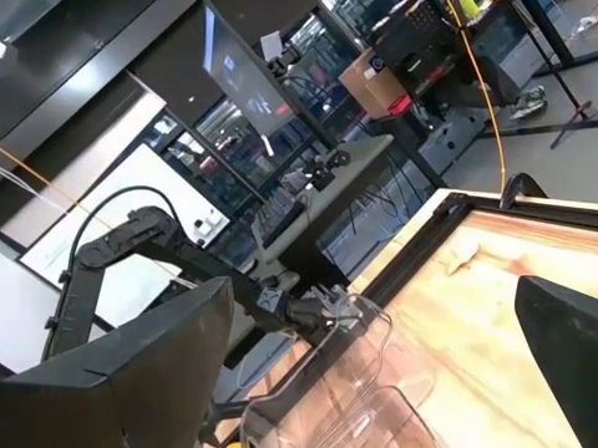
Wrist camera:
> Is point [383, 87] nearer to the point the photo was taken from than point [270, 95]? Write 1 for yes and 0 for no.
0
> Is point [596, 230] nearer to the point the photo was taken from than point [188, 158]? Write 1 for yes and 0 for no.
1
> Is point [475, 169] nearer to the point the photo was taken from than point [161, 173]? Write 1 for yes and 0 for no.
1
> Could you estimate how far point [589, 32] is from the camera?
Approx. 288 cm
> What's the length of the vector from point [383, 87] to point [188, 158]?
Approx. 177 cm
